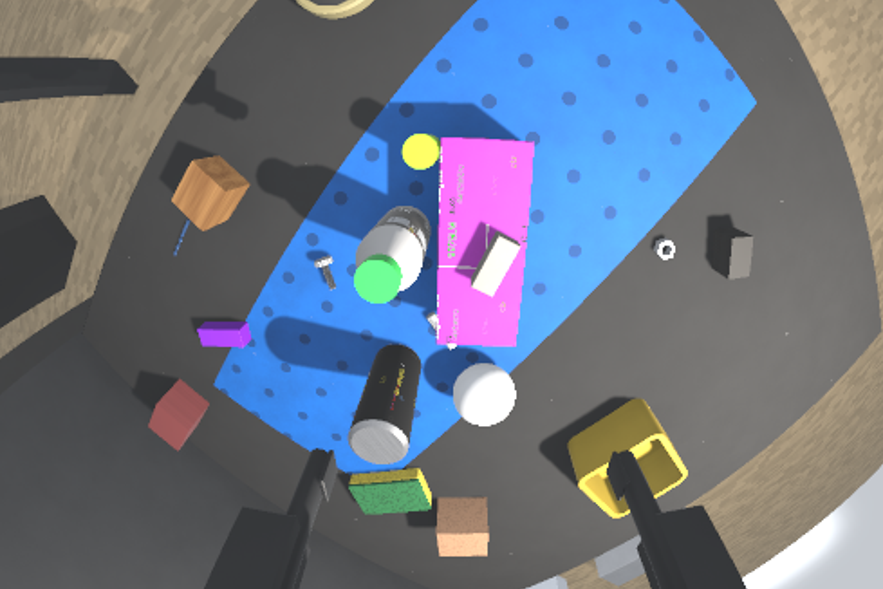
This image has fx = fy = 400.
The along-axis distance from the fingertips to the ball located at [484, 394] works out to 0.220 m.
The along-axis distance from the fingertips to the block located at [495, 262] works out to 0.192 m.
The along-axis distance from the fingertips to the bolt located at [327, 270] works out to 0.267 m.
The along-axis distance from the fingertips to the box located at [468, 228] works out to 0.210 m.
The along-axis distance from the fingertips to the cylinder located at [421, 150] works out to 0.203 m.
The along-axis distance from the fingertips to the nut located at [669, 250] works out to 0.267 m.
